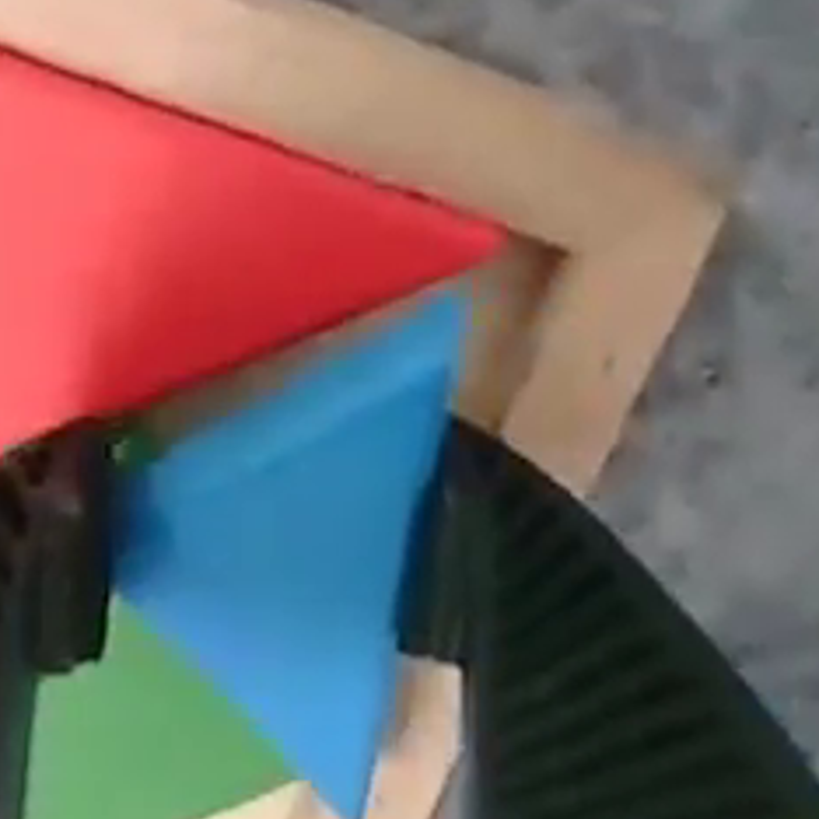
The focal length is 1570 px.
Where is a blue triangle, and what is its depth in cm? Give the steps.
Location: (264, 544)
Endpoints: (129, 503), (403, 558)
Apparent span = sqrt((403 - 129)^2 + (558 - 503)^2) = 279 px
Real span: about 2.2 cm
Distance from the camera = focal length * real span / apparent span = 1570 * 2.2 / 279 = 12.4 cm
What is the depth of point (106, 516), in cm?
11.8
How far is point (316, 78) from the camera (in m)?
0.118
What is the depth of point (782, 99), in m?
0.125
